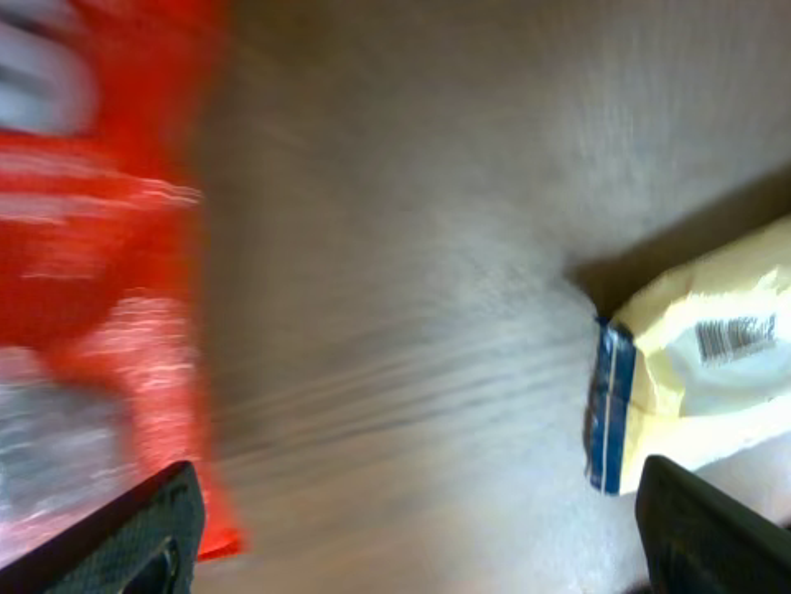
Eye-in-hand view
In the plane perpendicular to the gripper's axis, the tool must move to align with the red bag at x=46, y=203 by 2.9 in left and 1.7 in up.
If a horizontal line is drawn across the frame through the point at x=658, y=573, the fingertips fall above it.
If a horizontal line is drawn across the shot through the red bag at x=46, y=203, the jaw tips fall below it.
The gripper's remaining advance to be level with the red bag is 1.2 in.
